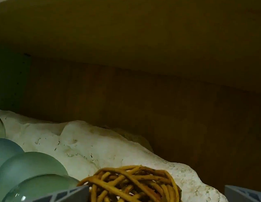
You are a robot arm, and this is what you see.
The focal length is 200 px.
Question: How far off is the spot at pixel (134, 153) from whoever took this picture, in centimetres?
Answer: Roughly 23.5 cm from the viewpoint.

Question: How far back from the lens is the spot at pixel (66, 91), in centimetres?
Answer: 52.5 cm, roughly.

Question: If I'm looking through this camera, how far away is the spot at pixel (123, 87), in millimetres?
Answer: Approximately 443 mm.

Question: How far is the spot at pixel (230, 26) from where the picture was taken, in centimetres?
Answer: The depth is 14.3 cm.

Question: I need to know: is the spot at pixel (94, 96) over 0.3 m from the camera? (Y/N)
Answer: Y

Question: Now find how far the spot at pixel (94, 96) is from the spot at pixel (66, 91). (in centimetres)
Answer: Roughly 9.4 cm in a straight line.

